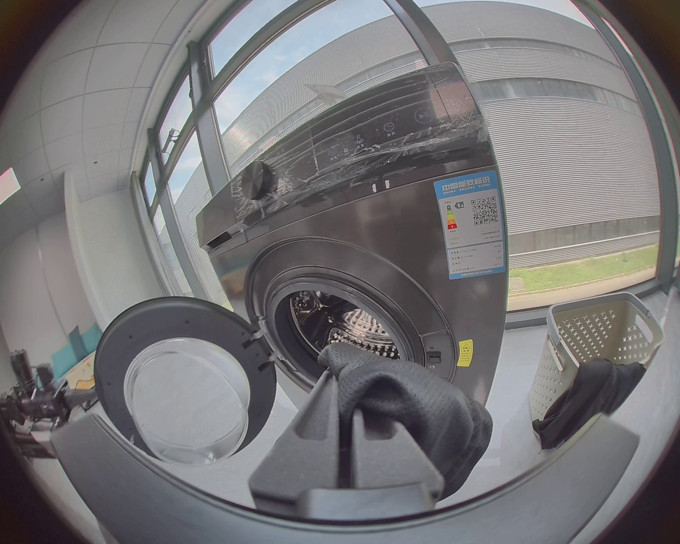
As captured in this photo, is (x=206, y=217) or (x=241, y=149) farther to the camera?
(x=241, y=149)

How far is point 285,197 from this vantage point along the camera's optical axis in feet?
0.762

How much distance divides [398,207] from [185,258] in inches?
106.12

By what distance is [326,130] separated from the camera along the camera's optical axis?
0.181 m

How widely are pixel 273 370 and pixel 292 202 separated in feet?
1.373

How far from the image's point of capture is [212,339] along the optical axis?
33.3 centimetres

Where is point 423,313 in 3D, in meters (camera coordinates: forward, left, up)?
(0.231, -0.110, -0.057)

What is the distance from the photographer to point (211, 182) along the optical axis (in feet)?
3.449

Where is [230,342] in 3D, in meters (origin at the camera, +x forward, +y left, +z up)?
(0.358, 0.249, -0.159)

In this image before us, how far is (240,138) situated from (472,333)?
1559 mm

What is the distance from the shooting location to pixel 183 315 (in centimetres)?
29.7

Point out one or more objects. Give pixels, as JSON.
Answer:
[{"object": "garment", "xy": [411, 404]}]

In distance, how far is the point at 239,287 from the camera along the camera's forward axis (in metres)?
0.386

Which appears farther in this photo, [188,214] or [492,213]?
[188,214]

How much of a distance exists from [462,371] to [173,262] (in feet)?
10.939

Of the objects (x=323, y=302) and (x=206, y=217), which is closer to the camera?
(x=206, y=217)

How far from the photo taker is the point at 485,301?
182 mm

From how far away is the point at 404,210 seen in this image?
0.610 ft
